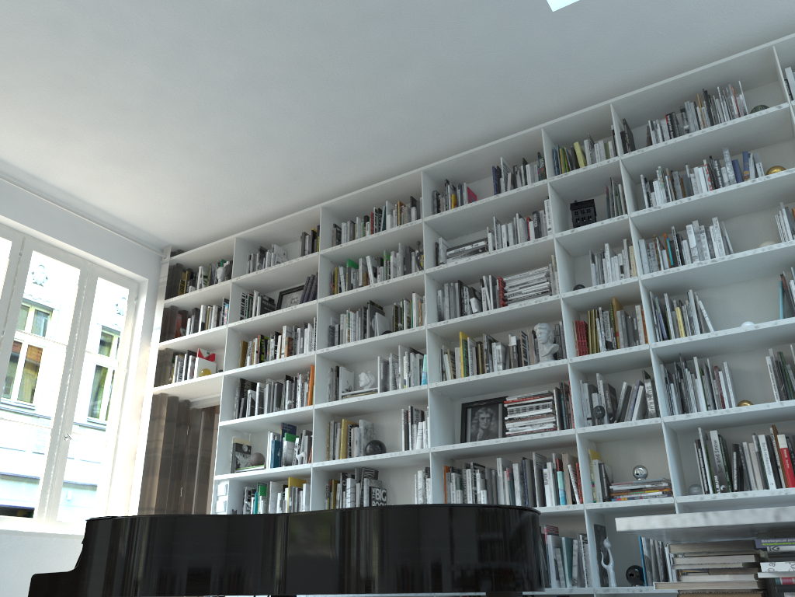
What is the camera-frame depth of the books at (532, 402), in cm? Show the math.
Opposite edges: (504, 405), (553, 399)
True size across the view: about 27.3 cm
Size in pixels = sqrt((553 - 504)^2 + (405 - 399)^2) = 49 px
Focal length: about 690 px
Distance from the camera = focal length * true size / size in pixels = 690 * 27.3 / 49 = 384.4 cm
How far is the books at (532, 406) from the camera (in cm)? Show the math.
Opposite edges: (507, 409), (553, 404)
True size across the view: about 25.9 cm
Size in pixels = sqrt((553 - 507)^2 + (409 - 404)^2) = 46 px
Distance from the camera = focal length * true size / size in pixels = 690 * 25.9 / 46 = 388.5 cm
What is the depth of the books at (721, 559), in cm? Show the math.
Opposite edges: (673, 561), (759, 558)
True size across the view: about 17.6 cm
Size in pixels = sqrt((759 - 673)^2 + (561 - 558)^2) = 86 px
Distance from the camera = focal length * true size / size in pixels = 690 * 17.6 / 86 = 141.2 cm
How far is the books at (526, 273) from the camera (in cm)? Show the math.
Opposite edges: (504, 280), (549, 268)
True size across the view: about 27.7 cm
Size in pixels = sqrt((549 - 504)^2 + (280 - 268)^2) = 47 px
Distance from the camera = focal length * true size / size in pixels = 690 * 27.7 / 47 = 406.7 cm
